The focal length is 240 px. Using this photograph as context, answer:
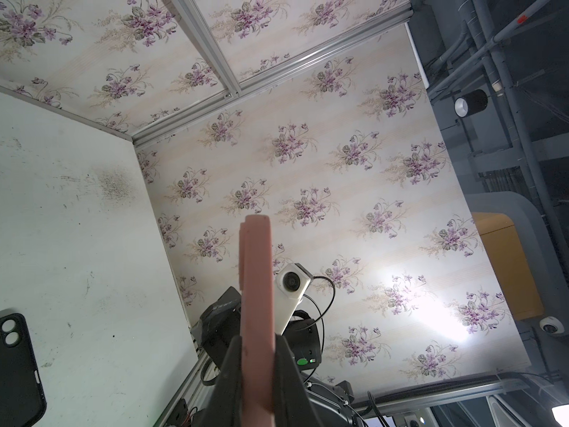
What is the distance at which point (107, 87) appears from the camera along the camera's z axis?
562 mm

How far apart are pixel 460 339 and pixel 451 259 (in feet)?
0.745

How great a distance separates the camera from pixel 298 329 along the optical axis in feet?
1.169

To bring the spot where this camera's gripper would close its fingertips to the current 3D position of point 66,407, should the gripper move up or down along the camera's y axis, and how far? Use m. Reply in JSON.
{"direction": "down", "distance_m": 0.248}

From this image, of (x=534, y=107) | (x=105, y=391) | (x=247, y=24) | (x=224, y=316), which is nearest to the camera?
(x=224, y=316)

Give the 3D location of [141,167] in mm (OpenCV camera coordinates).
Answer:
(-530, -161, 831)

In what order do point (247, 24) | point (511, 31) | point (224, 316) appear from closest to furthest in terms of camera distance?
point (224, 316) → point (247, 24) → point (511, 31)

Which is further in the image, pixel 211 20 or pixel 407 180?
pixel 407 180

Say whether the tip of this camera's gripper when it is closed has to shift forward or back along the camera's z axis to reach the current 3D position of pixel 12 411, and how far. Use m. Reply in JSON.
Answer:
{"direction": "forward", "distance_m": 0.197}

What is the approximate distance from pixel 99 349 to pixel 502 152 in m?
3.037

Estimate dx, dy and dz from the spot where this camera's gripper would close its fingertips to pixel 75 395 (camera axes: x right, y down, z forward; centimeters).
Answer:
(-34.8, 24.3, 28.3)

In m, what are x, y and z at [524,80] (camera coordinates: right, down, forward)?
(1.854, -0.972, 2.082)

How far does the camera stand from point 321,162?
2.651 feet

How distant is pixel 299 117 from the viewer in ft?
2.632

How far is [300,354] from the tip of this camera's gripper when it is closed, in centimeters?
29.0

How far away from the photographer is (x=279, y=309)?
29.5 centimetres

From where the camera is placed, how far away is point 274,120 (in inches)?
31.71

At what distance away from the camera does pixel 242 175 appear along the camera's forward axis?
0.821 m

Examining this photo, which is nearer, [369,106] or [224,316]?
[224,316]

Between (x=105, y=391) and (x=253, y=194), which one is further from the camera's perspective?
(x=253, y=194)

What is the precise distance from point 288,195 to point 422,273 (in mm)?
475

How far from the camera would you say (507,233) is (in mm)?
2039

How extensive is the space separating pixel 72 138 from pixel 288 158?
594 mm

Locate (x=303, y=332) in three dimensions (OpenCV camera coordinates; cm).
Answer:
(2.5, 16.2, 35.5)

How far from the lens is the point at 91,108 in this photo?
0.593 m

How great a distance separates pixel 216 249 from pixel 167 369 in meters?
0.356

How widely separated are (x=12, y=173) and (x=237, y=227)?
1.856 ft
